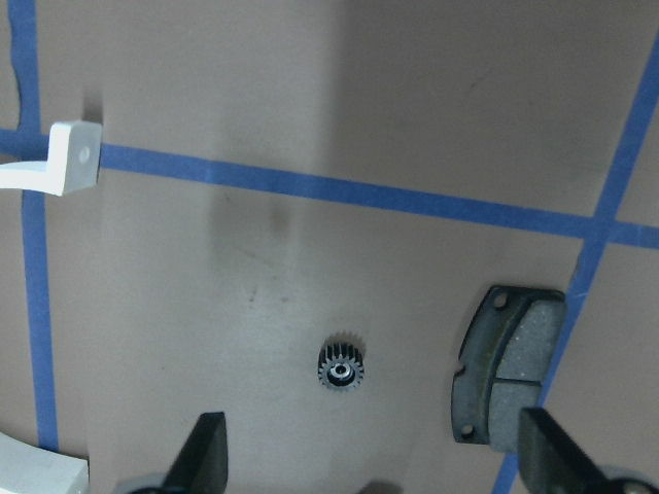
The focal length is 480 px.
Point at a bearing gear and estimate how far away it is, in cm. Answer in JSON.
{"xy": [340, 359], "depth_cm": 21.9}
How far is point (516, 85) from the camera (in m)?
0.188
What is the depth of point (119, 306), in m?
0.218
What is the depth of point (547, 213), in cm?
20.8
